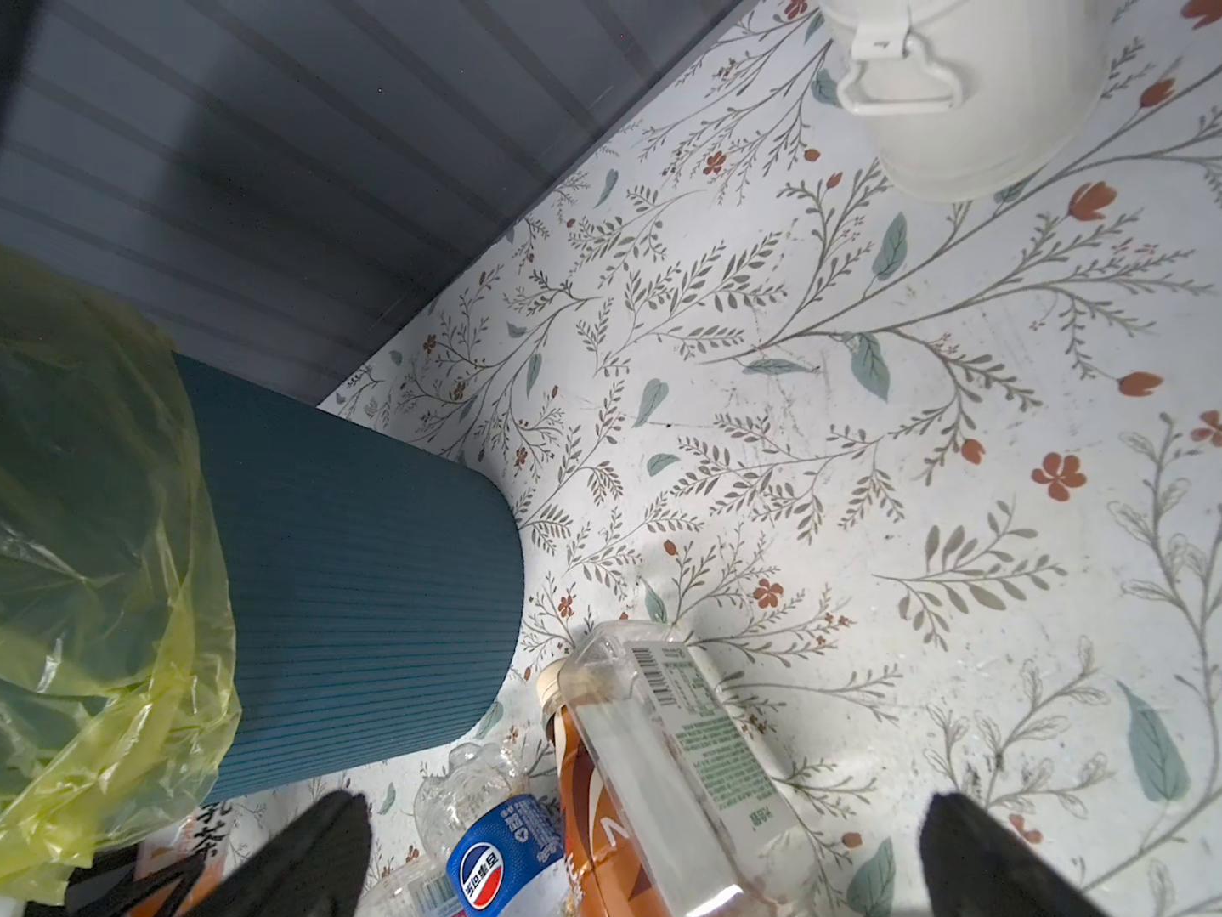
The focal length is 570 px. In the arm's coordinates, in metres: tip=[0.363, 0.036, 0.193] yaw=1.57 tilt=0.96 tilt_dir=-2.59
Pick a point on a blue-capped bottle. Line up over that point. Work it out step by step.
Blue-capped bottle: pixel (491, 837)
Spot straight below the gripper: (906, 741)
Error right in the image ≈ -0.198 m
Error up in the image ≈ -0.049 m
Image right, in the arm's axes = (cos(yaw), sin(yaw)) = (cos(1.57), sin(1.57)) = (0.001, 1.000)
Image up, in the arm's axes = (-sin(yaw), cos(yaw)) = (-1.000, 0.001)
Move = error right × image right + error up × image up = -0.198 × (0.001, 1.000) + (-0.049) × (-1.000, 0.001) = (0.049, -0.198) m
Goal = tip + move = (0.363, 0.036) + (0.049, -0.198) = (0.412, -0.162) m
Distance to move = √(0.049² + (-0.198)²) = 0.204 m
Lined up before moving (within 0.02 m)? 0.204 ≥ 0.02, so no
